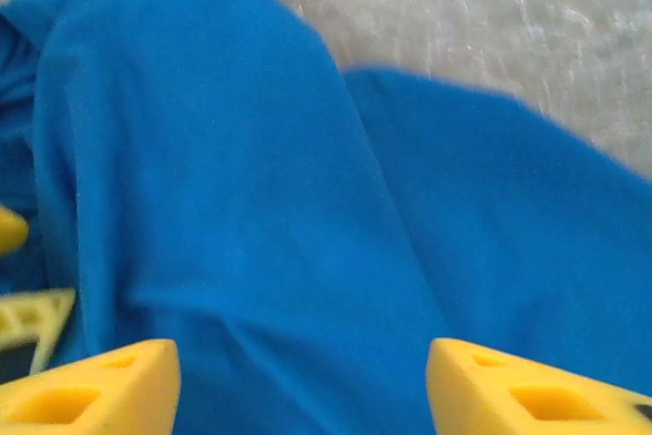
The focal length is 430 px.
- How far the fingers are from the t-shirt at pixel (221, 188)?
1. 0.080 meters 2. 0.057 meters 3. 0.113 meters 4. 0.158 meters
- 3.
